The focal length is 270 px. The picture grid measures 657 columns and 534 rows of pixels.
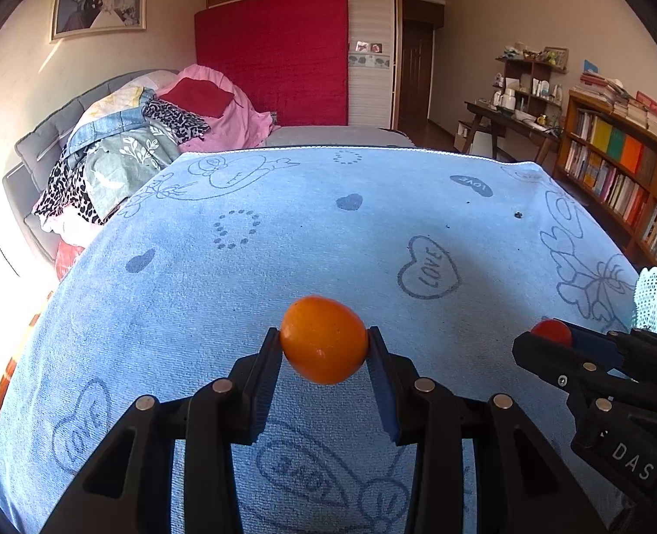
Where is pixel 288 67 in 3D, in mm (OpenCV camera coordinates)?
(-424, -2143, 2273)

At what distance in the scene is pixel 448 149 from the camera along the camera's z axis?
2.983 m

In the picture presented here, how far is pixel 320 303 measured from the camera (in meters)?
0.115

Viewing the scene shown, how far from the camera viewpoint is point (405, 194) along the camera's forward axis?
323 mm

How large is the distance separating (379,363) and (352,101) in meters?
3.330

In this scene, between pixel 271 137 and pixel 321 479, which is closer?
pixel 321 479

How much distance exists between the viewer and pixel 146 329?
16.3 centimetres

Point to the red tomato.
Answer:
[551, 330]

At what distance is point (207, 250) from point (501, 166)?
54.8cm

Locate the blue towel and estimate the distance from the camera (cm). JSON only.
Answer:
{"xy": [283, 240], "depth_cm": 24.3}

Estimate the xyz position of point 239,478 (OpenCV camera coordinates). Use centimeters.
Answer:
(-4.5, 10.9, 10.0)

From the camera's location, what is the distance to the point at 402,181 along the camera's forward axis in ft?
1.154

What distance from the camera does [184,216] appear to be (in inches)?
10.74

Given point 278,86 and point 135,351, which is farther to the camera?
point 278,86

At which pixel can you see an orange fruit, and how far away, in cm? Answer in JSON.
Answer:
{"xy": [324, 345], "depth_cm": 10.3}

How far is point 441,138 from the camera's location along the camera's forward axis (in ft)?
11.213

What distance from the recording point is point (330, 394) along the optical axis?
0.465ft

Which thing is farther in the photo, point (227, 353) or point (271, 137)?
point (271, 137)

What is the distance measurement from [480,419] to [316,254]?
187mm

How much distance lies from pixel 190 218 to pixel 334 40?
2.963 metres
